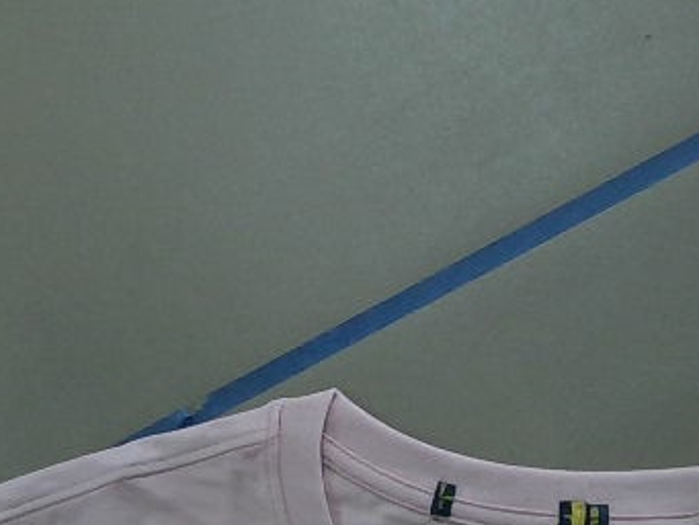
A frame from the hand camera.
the spot at pixel (527,462) camera range:
34 centimetres
straight-line distance the spot at pixel (527,462) to the spot at pixel (279,310):
11 centimetres
farther target (the spot at pixel (447,409), the spot at pixel (169,122)):
the spot at pixel (169,122)
camera range to the spot at pixel (19,130):
44 centimetres
depth to the spot at pixel (531,478):
33 centimetres
